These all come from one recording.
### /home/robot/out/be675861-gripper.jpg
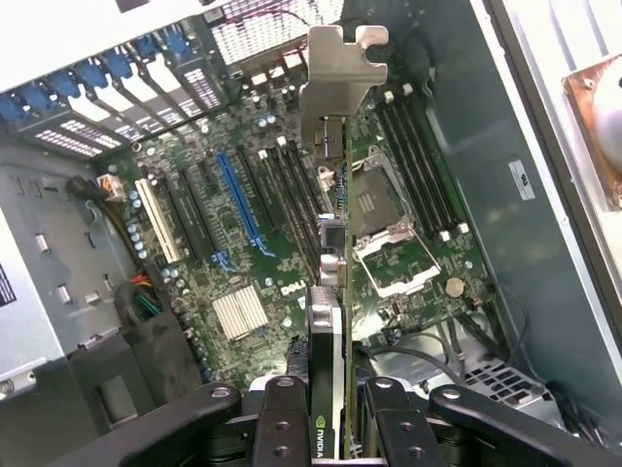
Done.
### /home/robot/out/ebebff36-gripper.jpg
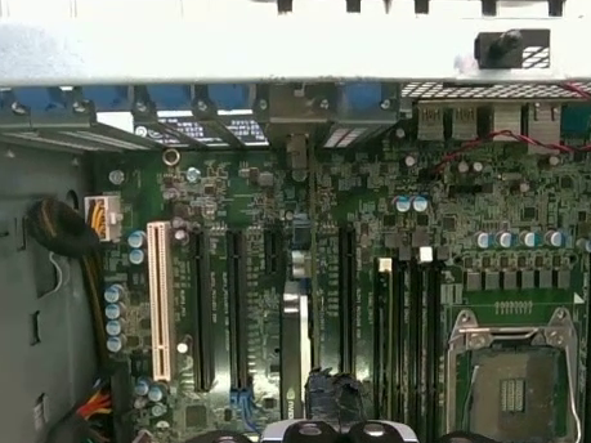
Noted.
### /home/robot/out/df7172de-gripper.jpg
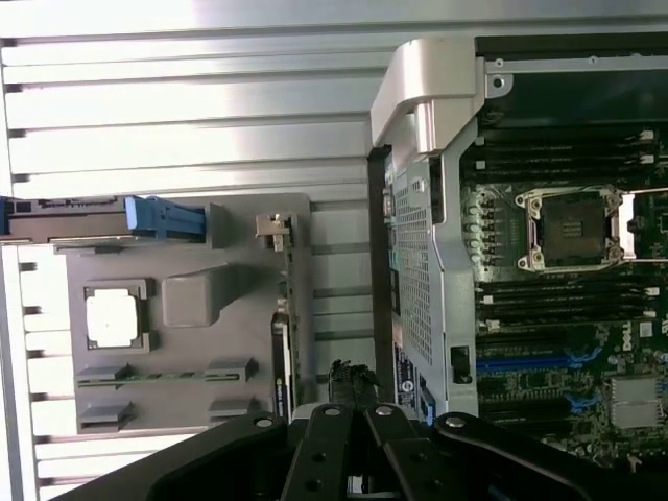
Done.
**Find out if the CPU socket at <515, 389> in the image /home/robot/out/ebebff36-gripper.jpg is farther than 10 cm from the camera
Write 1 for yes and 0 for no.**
1

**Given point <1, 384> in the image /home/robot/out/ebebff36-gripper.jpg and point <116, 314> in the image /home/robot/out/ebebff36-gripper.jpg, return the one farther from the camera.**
point <116, 314> in the image /home/robot/out/ebebff36-gripper.jpg

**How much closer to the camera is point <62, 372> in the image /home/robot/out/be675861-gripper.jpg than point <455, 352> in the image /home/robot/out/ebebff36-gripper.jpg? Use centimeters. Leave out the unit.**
4.7

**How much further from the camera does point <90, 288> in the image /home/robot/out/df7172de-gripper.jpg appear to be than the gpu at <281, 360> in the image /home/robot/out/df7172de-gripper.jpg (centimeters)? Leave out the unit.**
5.5

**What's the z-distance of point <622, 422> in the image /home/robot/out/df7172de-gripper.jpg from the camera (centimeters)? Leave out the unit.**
36.7

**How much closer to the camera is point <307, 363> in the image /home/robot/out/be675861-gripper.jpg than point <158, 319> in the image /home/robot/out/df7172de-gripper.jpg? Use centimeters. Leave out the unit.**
23.7

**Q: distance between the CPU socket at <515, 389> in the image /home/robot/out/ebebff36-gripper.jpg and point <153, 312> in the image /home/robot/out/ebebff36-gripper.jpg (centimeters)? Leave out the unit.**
20.9

